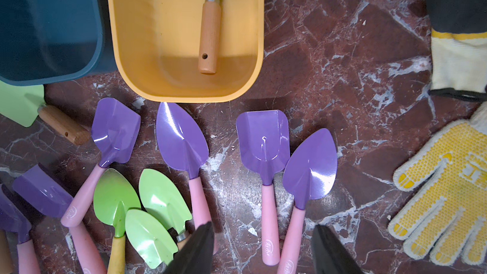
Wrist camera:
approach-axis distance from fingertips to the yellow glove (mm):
148
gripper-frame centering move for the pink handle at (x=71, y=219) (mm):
289 left / 176 down
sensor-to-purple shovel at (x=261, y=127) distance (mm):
270
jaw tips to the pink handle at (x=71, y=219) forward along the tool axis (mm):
144
